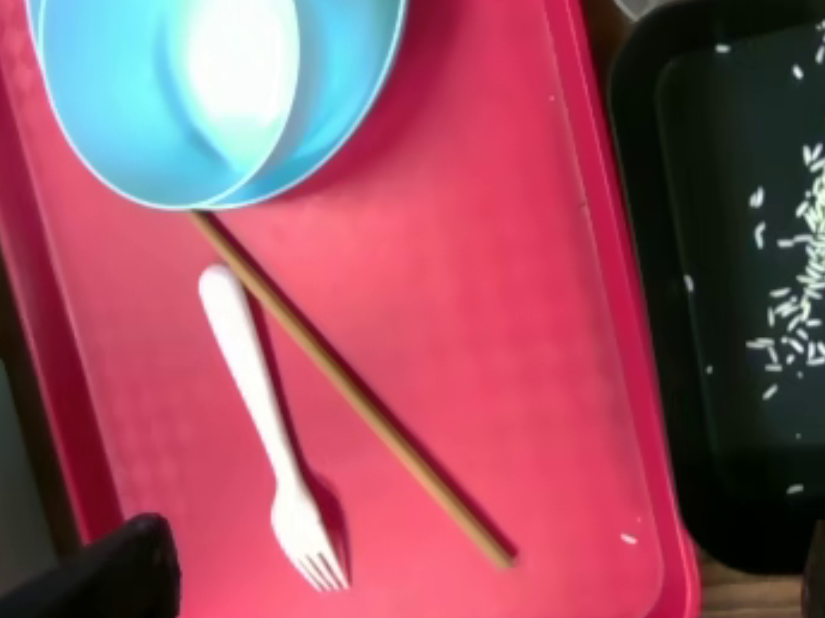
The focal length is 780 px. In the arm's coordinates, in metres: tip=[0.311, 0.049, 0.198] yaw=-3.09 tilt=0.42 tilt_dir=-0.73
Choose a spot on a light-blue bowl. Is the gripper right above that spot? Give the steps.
Light-blue bowl: pixel (169, 22)
Where the gripper would land: (652, 304)
Offset right in the image: about -0.213 m
Offset up in the image: about 0.107 m
Image right, in the arm's axes = (cos(yaw), sin(yaw)) = (cos(-3.09), sin(-3.09)) = (-0.999, -0.052)
Image up, in the arm's axes = (-sin(yaw), cos(yaw)) = (0.052, -0.999)
Move = offset right * image right + offset up * image up = -0.213 * (-0.999, -0.052) + 0.107 * (0.052, -0.999) = (0.218, -0.096) m
Target = tip + move = (0.311, 0.049) + (0.218, -0.096) = (0.529, -0.047) m
Distance to move = sqrt(0.218^2 + (-0.096)^2) = 0.238 m
Lined up (within 0.02 m)? 0.238 >= 0.02, so no
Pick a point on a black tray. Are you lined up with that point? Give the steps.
Black tray: pixel (718, 118)
Where the gripper would land: (652, 304)
Offset right in the image: about 0.018 m
Offset up in the image: about 0.063 m
Image right, in the arm's axes = (cos(yaw), sin(yaw)) = (cos(-3.09), sin(-3.09)) = (-0.999, -0.052)
Image up, in the arm's axes = (-sin(yaw), cos(yaw)) = (0.052, -0.999)
Move = offset right * image right + offset up * image up = 0.018 * (-0.999, -0.052) + 0.063 * (0.052, -0.999) = (-0.015, -0.064) m
Target = tip + move = (0.311, 0.049) + (-0.015, -0.064) = (0.296, -0.015) m
Distance to move = sqrt((-0.015)^2 + (-0.064)^2) = 0.066 m
Lined up (within 0.02 m)? 0.066 >= 0.02, so no
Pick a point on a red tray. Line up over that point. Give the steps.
Red tray: pixel (444, 247)
Where the gripper would land: (652, 304)
Offset right in the image: about -0.086 m
Offset up in the image: about 0.012 m
Image right, in the arm's axes = (cos(yaw), sin(yaw)) = (cos(-3.09), sin(-3.09)) = (-0.999, -0.052)
Image up, in the arm's axes = (-sin(yaw), cos(yaw)) = (0.052, -0.999)
Move = offset right * image right + offset up * image up = -0.086 * (-0.999, -0.052) + 0.012 * (0.052, -0.999) = (0.087, -0.008) m
Target = tip + move = (0.311, 0.049) + (0.087, -0.008) = (0.398, 0.041) m
Distance to move = sqrt(0.087^2 + (-0.008)^2) = 0.087 m
Lined up before moving (within 0.02 m)? 0.087 >= 0.02, so no
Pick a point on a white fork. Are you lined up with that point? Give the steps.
White fork: pixel (296, 513)
Where the gripper would land: (652, 304)
Offset right in the image: about -0.156 m
Offset up in the image: about -0.109 m
Image right, in the arm's axes = (cos(yaw), sin(yaw)) = (cos(-3.09), sin(-3.09)) = (-0.999, -0.052)
Image up, in the arm's axes = (-sin(yaw), cos(yaw)) = (0.052, -0.999)
Move = offset right * image right + offset up * image up = -0.156 * (-0.999, -0.052) + (-0.109) * (0.052, -0.999) = (0.150, 0.117) m
Target = tip + move = (0.311, 0.049) + (0.150, 0.117) = (0.461, 0.166) m
Distance to move = sqrt(0.150^2 + 0.117^2) = 0.190 m
Lined up (within 0.02 m)? 0.190 >= 0.02, so no
